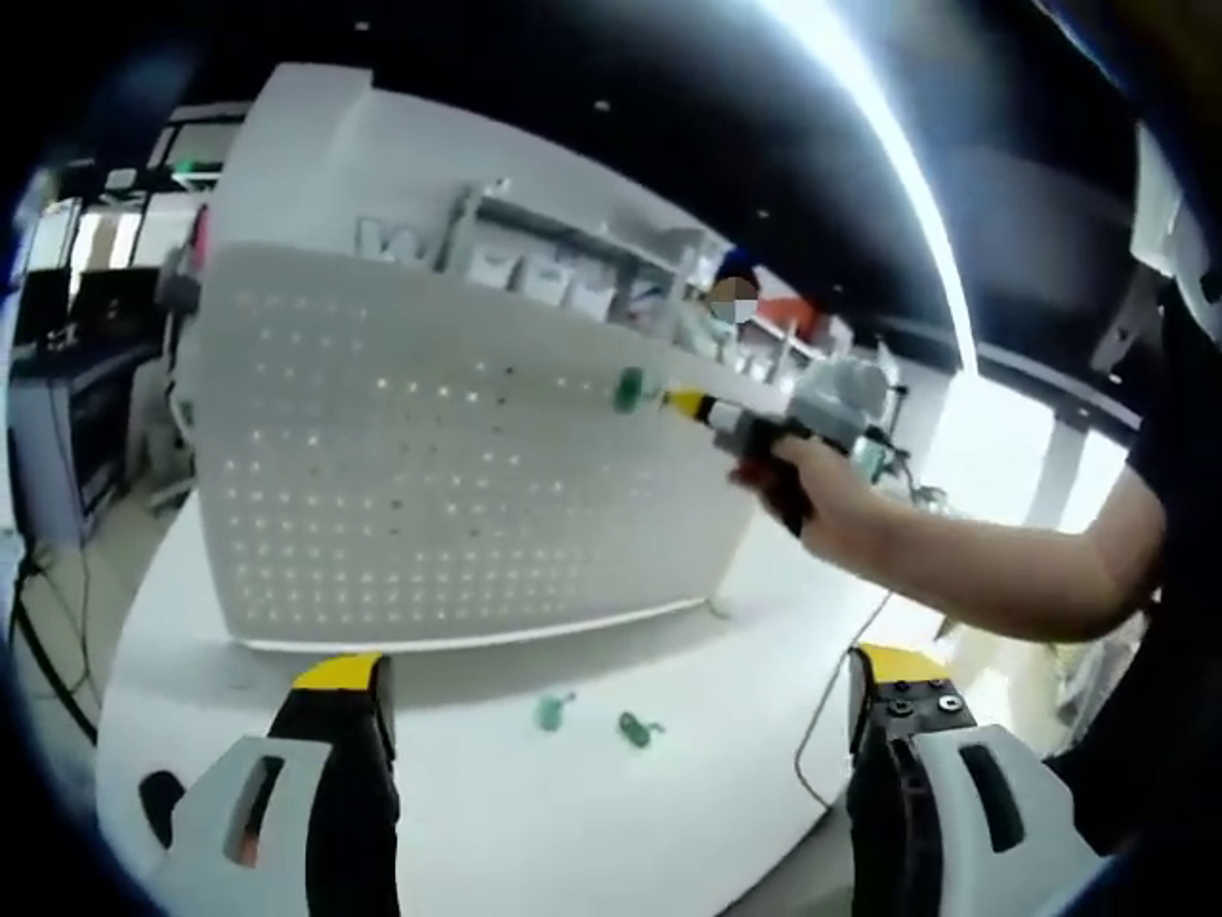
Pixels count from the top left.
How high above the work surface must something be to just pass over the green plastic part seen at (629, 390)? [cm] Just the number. 33.4
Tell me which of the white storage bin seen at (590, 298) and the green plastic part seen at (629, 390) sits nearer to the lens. green plastic part
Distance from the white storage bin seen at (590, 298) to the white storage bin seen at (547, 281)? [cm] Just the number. 32.0
